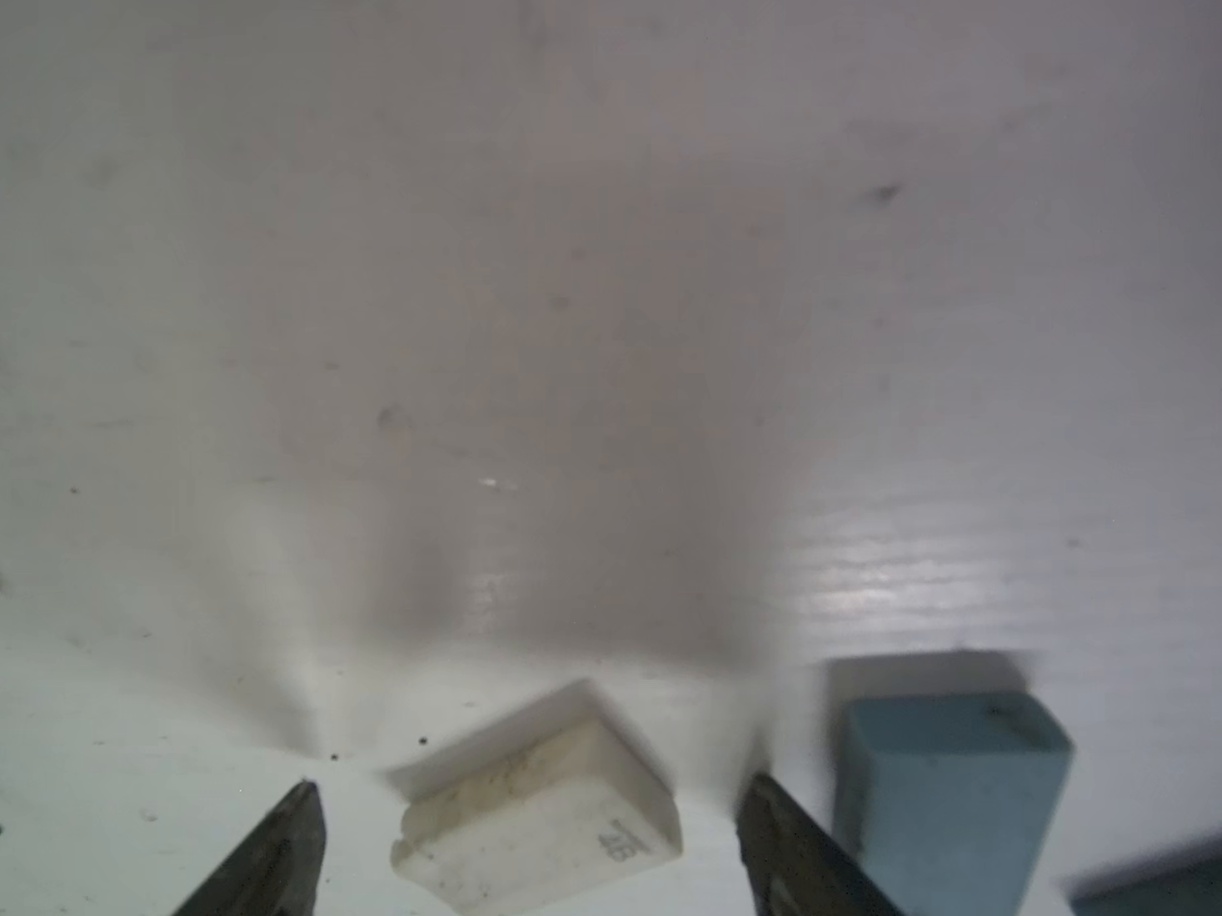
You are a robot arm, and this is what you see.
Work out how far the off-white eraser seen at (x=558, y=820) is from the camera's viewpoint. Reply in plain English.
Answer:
The z-distance from the camera to the off-white eraser seen at (x=558, y=820) is 9.1 centimeters.
